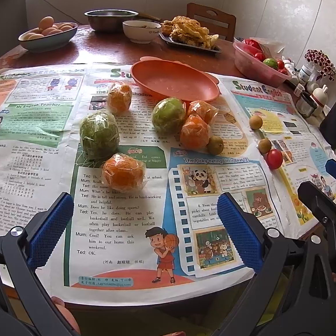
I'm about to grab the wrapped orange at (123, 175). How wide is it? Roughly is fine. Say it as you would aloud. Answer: Thirty-nine millimetres.
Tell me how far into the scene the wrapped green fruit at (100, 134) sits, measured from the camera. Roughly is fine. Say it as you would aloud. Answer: One hundred seventy-three millimetres.
